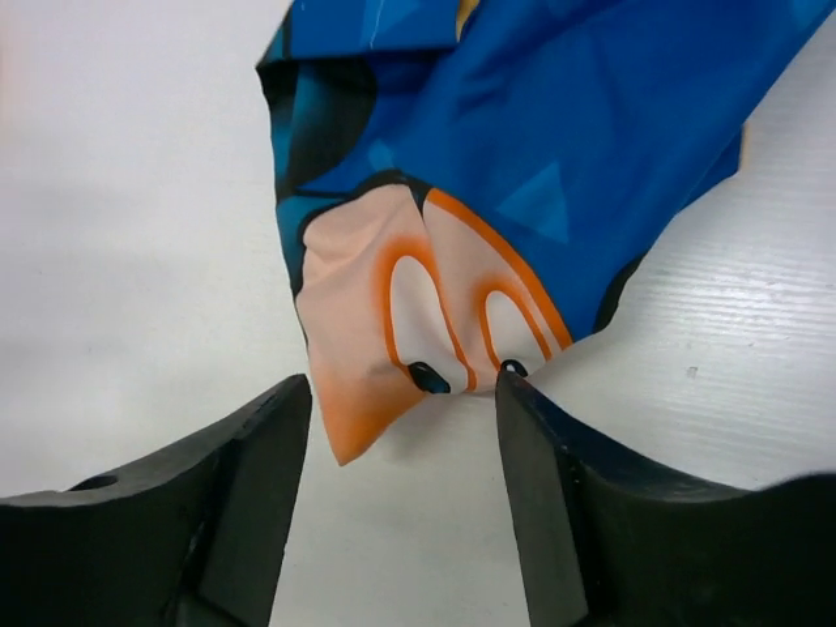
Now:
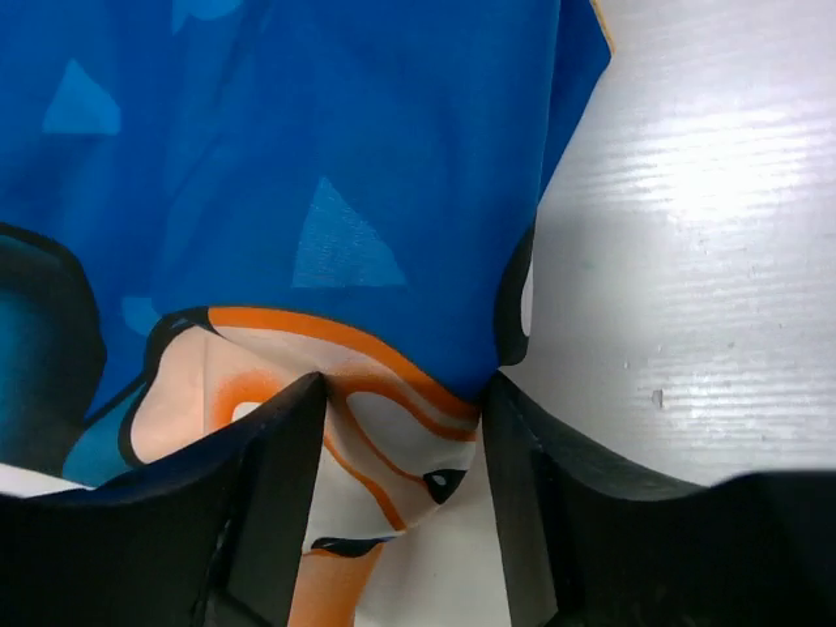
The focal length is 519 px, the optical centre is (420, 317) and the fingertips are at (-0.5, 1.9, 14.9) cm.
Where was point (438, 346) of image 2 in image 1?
[568, 289]
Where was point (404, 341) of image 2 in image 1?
[547, 276]
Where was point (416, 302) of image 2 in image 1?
[567, 257]
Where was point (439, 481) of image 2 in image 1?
[510, 369]
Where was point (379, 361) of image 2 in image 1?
[522, 280]
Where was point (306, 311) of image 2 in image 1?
[494, 227]
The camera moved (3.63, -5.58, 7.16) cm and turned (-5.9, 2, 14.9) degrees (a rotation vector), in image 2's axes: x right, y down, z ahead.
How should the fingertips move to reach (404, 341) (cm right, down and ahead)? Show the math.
In image 1: (547, 276)
Lens distortion: small
With the camera's turn undone = (547, 276) rotated by (5.9, -2, -14.9) degrees = (508, 193)
Shift in y = 193 − 341 = -148 px
Pixels from centre = 193 − 317 = -124 px
Depth = (focal length × move down − pixels from centre × move ahead) / shift = (519 × (-5.58) − (-124) × 7.16) / (-148) = (-2896.02 − (-887.84)) / (-148) = -2008.18 / (-148) = 13.6 cm
Right of the camera = (x − centre x) × depth / focal length = (404 − 420) × 13.6 / 519 = -0.4 cm
Down from the camera = (y − centre y) × depth / focal length = (341 − 317) × 13.6 / 519 = 0.6 cm
Offset = (right, down, depth) − fingertips = (-0.4, 0.6, 13.6) − (-0.5, 1.9, 14.9) = (0.1, -1.3, -1.3) cm
Would the fingertips close on that exact spot? no
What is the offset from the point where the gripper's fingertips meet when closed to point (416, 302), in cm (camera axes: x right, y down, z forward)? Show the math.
In image 1: (567, 257)
Lens distortion: small
With the camera's turn undone = (567, 257) rotated by (5.9, -2, -14.9) degrees = (523, 169)
Shift in y = 169 − 302 = -133 px
Pixels from centre = 169 − 317 = -148 px
Depth = (focal length × move down − pixels from centre × move ahead) / shift = (519 × (-5.58) − (-148) × 7.16) / (-133) = (-2896.02 − (-1059.68)) / (-133) = -1836.34 / (-133) = 13.8 cm
Right of the camera = (x − centre x) × depth / focal length = (416 − 420) × 13.8 / 519 = -0.1 cm
Down from the camera = (y − centre y) × depth / focal length = (302 − 317) × 13.8 / 519 = -0.4 cm
Offset = (right, down, depth) − fingertips = (-0.1, -0.4, 13.8) − (-0.5, 1.9, 14.9) = (0.4, -2.3, -1.1) cm
Would the fingertips close on that exact spot? no
